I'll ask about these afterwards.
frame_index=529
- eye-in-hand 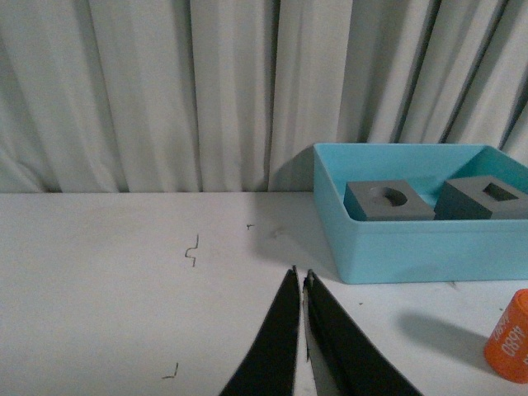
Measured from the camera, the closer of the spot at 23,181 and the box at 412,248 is the box at 412,248.
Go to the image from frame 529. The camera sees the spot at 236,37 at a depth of 46.2 centimetres.
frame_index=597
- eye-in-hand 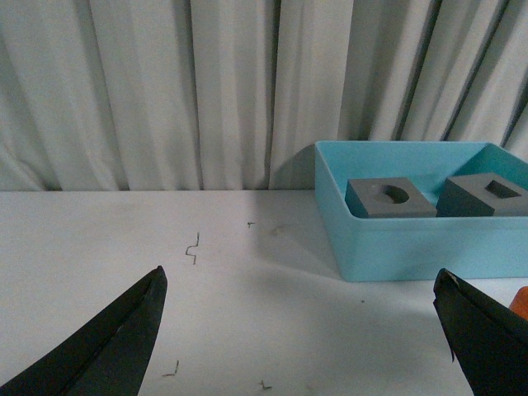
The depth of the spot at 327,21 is 44.9 centimetres.
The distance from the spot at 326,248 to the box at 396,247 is 11.5 centimetres.
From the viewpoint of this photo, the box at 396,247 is 38.3 centimetres away.
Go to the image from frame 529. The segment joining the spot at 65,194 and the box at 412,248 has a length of 58.6 centimetres.
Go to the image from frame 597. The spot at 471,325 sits 8.4 centimetres from the camera.
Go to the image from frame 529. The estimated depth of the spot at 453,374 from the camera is 32.3 centimetres.
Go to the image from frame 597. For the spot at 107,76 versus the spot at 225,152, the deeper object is the spot at 225,152.
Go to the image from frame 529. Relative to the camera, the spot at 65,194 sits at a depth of 60.2 centimetres.
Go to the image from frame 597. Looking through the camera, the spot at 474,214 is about 45.1 centimetres away.
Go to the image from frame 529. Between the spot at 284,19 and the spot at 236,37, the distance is 7.1 centimetres.
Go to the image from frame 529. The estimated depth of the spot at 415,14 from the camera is 45.6 centimetres.
